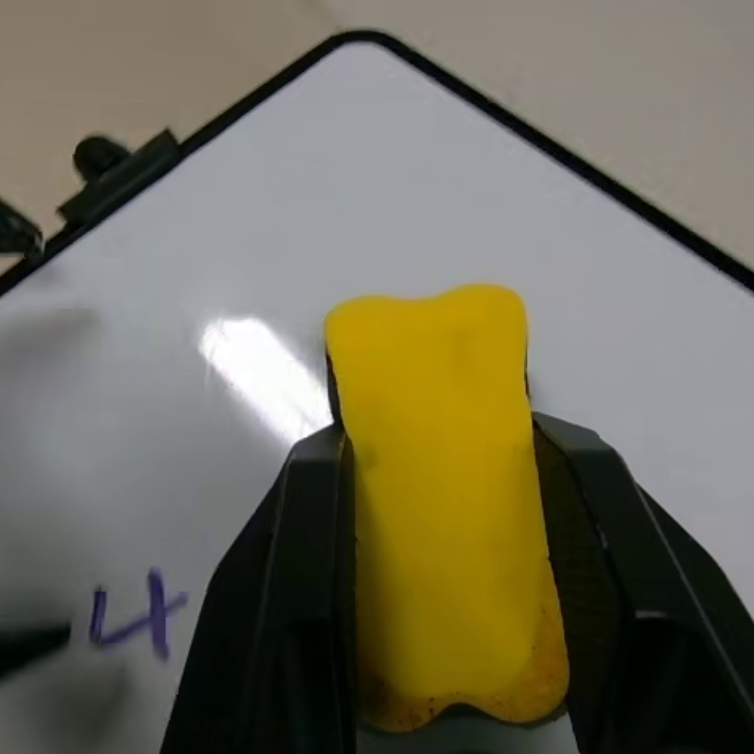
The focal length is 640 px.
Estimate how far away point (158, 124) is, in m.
0.15
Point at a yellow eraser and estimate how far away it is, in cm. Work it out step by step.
Pixel: (447, 513)
Endpoints: (426, 297), (467, 704)
Apparent span = sqrt((467 - 426)^2 + (704 - 297)^2) = 409 px
Physical span: about 6.1 cm
Distance from the camera = focal length * physical span / apparent span = 640 * 6.1 / 409 = 9.5 cm
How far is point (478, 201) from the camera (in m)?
0.14
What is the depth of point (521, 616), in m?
0.08
